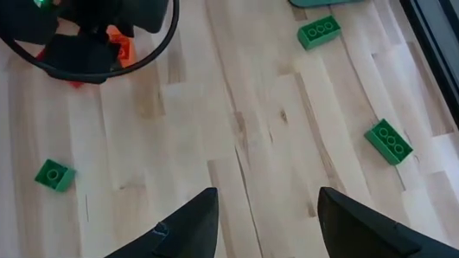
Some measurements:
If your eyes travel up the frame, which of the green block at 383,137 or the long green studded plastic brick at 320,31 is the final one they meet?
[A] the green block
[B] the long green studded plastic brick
[B]
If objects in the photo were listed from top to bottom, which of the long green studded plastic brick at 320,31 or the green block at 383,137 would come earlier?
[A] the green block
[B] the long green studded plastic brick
[B]
